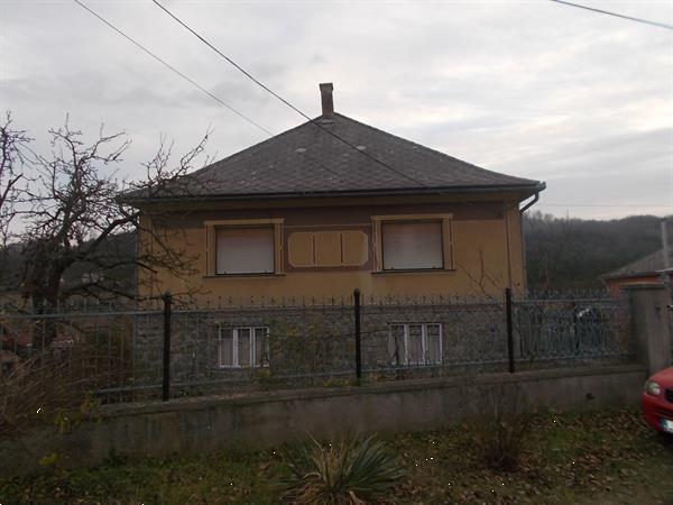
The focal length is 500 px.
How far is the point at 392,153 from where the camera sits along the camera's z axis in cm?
1274

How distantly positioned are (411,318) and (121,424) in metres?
5.82

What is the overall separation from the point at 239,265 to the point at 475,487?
26.2 feet

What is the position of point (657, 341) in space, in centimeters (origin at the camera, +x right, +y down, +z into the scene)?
(456, 127, 711)

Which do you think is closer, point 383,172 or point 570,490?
point 570,490

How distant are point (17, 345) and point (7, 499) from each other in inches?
58.2

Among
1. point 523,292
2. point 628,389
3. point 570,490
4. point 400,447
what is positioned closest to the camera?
point 570,490

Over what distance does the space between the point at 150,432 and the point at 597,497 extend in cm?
449

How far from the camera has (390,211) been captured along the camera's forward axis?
11461 mm

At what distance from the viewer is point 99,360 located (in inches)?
216

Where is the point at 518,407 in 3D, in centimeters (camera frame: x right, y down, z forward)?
(209, 178, 575)

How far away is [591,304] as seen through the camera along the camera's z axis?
23.8 feet

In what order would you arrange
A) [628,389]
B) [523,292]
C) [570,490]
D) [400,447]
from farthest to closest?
[523,292], [628,389], [400,447], [570,490]

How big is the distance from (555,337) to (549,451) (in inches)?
79.9

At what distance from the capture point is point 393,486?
4.73 m

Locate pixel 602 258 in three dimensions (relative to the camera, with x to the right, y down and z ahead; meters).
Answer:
(22.57, 0.52, 42.44)

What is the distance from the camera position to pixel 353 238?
37.4ft

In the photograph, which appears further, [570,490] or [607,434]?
[607,434]

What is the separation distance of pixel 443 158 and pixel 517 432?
339 inches

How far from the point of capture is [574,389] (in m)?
6.70

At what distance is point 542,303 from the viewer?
23.5 feet

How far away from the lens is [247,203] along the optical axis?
441 inches

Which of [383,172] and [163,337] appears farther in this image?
[383,172]
